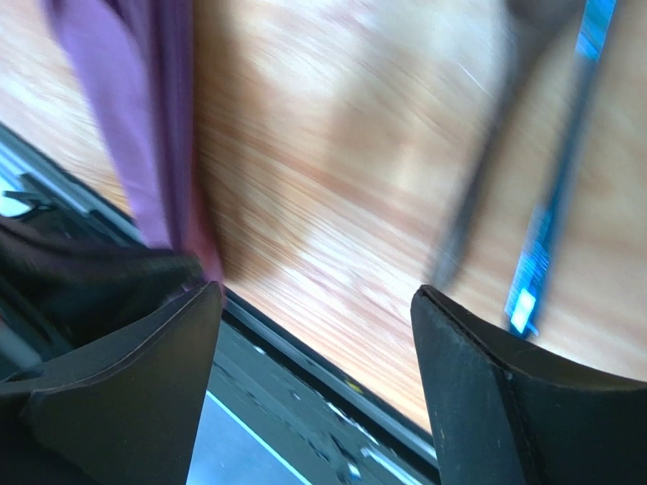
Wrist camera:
What's the forward offset of the slim dark utensil seen at 532,32 from the fingertips along the tool axis?
0.052 meters.
What's the forward offset of the cloth seen at 124,38 from the fingertips along the tool axis?
0.184 meters.
what's the side-to-side gap from the fingers to the slim dark utensil seen at 532,32
Right 0.067 meters.
Left or right of the claw is the cloth seen at 124,38?
Left.
